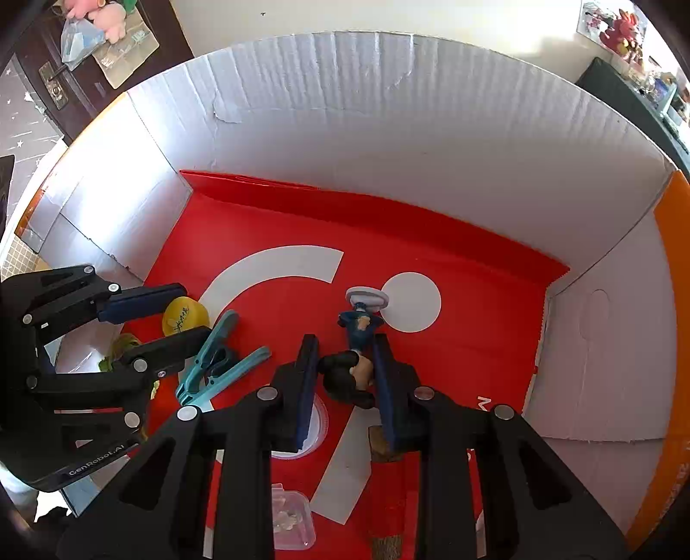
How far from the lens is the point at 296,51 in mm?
71

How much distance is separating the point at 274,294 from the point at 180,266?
79 mm

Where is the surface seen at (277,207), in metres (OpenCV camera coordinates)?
(-0.041, -0.042, 0.159)

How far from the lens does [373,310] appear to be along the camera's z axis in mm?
126

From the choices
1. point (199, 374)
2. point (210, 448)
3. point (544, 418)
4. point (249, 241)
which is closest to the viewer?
point (210, 448)

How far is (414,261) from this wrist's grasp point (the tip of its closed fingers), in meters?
0.058

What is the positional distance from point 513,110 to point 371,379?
11.5cm

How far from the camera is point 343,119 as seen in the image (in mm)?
94

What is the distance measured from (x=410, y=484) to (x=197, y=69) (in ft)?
0.716

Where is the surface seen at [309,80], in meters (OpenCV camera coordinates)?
(-0.013, -0.075, 0.082)

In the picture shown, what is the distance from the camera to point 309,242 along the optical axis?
0.153 metres

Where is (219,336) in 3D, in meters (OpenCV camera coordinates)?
(-0.064, 0.032, 0.125)

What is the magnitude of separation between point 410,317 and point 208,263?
5.00 inches

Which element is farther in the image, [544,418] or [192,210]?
[192,210]

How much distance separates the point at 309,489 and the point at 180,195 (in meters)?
0.214

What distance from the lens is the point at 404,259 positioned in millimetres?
140

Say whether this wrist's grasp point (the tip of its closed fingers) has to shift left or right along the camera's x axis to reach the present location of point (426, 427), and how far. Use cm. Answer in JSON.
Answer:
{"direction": "right", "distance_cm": 2.3}

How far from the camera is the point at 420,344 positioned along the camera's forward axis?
12.3 cm

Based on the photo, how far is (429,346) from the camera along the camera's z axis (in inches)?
4.79

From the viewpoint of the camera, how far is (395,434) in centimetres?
6.5

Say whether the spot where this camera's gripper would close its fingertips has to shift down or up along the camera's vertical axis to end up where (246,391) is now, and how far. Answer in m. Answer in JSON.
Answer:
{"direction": "down", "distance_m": 0.024}

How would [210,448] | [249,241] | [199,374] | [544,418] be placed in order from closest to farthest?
[210,448], [544,418], [199,374], [249,241]

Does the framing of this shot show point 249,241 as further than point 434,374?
Yes

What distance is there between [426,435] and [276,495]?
8.2 cm

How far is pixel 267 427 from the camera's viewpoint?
6.6 centimetres

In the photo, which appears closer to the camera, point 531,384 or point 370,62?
point 370,62

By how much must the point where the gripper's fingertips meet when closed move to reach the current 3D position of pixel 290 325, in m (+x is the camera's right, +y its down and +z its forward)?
(-0.029, -0.010, 0.006)
